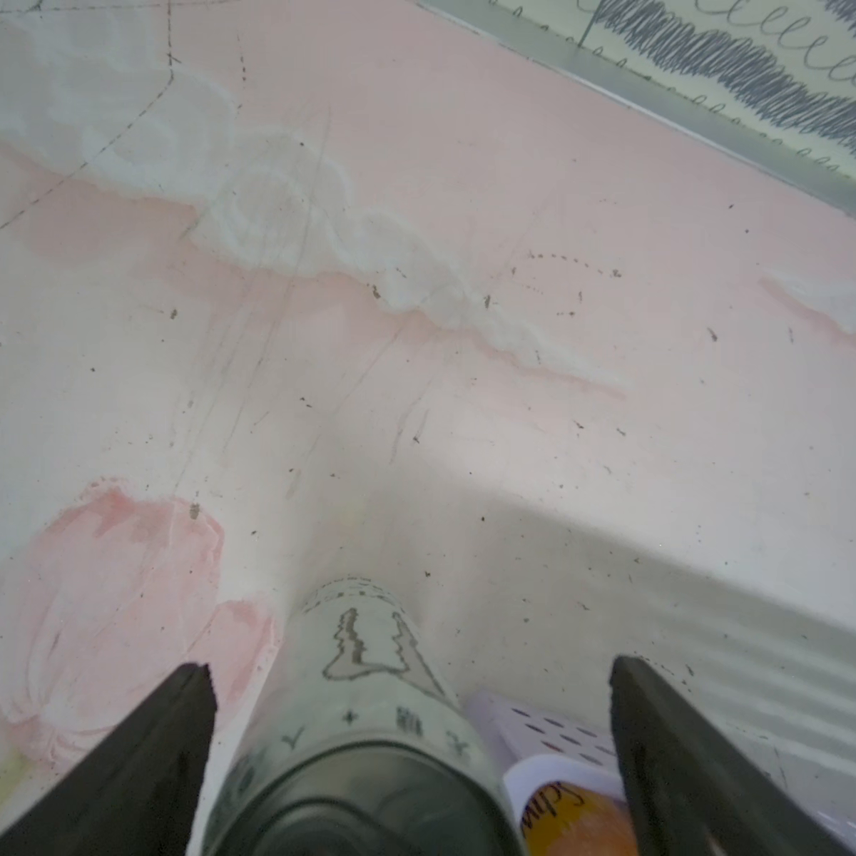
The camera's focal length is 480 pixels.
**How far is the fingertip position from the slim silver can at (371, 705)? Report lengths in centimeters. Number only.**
1.2

